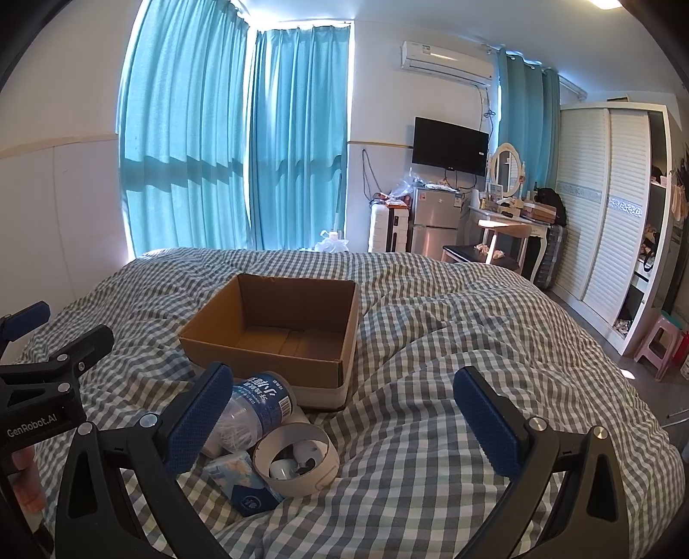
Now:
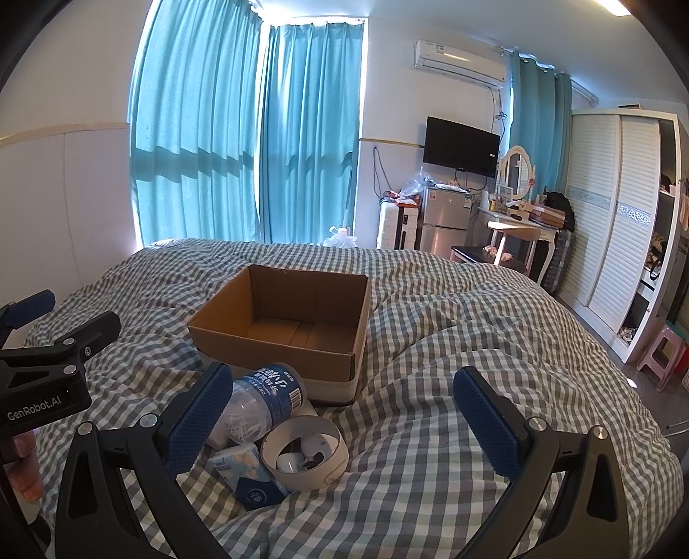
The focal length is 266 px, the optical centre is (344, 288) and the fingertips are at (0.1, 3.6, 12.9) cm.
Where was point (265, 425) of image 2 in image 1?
[256, 433]
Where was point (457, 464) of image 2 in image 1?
[446, 467]
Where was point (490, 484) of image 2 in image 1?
[479, 488]
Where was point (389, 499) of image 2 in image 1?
[379, 503]
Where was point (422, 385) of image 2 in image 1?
[412, 389]
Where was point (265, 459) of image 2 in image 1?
[258, 466]
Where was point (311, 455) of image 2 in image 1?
[303, 462]
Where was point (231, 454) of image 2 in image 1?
[224, 462]
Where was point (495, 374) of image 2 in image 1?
[486, 375]
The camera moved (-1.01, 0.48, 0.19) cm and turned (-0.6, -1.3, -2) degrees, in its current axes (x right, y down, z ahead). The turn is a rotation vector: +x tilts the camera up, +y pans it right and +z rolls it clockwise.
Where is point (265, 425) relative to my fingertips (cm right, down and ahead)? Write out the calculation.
In image 1: (256, 433)
Lens distortion: too large to triangulate
Depth ≈ 22.2 cm
Right of the camera ≈ -7.5 cm
Down from the camera ≈ 13.1 cm
From the fingertips = (right, down, depth) − fingertips = (-7.5, 13.1, 22.2) − (0.1, 3.6, 12.9) = (-7.6, 9.5, 9.3) cm
If I closed now, would that point be between the fingertips? no
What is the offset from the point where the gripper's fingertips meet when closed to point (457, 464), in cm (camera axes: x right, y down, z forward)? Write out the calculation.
In image 1: (446, 467)
Lens distortion: too large to triangulate
Depth ≈ 16.5 cm
Right of the camera ≈ 9.1 cm
Down from the camera ≈ 14.1 cm
From the fingertips = (right, down, depth) − fingertips = (9.1, 14.1, 16.5) − (0.1, 3.6, 12.9) = (9.0, 10.5, 3.6) cm
If I closed now, would that point be between the fingertips? no
